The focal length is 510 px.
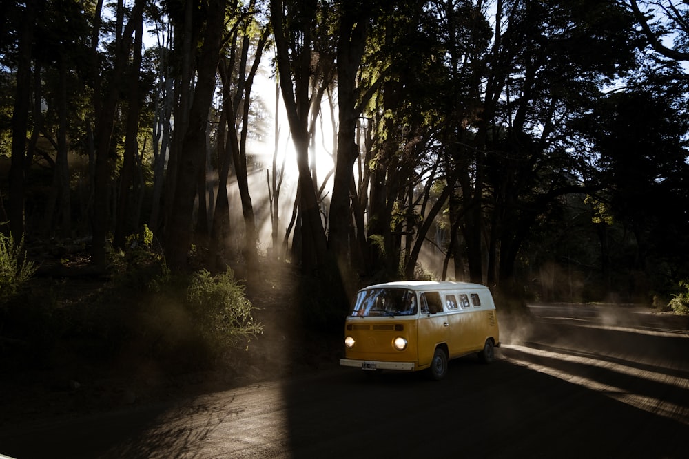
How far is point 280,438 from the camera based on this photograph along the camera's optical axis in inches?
237

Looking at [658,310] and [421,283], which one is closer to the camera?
[421,283]

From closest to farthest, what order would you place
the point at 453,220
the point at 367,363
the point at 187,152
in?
the point at 367,363
the point at 187,152
the point at 453,220

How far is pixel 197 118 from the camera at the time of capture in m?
11.6

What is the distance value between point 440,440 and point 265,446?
6.58ft

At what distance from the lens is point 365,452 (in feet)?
18.0

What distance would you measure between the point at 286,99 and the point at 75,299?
25.8ft

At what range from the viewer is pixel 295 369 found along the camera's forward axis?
1110 cm

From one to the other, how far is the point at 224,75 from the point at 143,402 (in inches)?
572

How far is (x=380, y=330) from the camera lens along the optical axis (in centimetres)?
967

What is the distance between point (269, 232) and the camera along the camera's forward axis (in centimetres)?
5784

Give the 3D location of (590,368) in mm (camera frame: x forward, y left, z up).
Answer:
(11586, -5553, -3147)

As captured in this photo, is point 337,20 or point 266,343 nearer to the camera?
point 266,343

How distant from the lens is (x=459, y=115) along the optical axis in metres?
18.6

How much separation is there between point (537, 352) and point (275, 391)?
29.5ft

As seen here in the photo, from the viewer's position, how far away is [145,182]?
46406mm

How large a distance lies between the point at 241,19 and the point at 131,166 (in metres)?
6.72

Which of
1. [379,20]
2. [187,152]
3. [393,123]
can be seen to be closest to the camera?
[187,152]

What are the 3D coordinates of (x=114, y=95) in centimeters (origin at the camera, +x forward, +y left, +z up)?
(1579, 710, 414)

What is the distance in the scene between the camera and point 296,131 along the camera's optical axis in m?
15.4

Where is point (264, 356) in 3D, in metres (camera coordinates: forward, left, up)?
(11.12, 1.73, -2.77)

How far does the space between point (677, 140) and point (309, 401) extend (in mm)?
20262

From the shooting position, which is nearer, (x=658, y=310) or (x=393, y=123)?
(x=393, y=123)
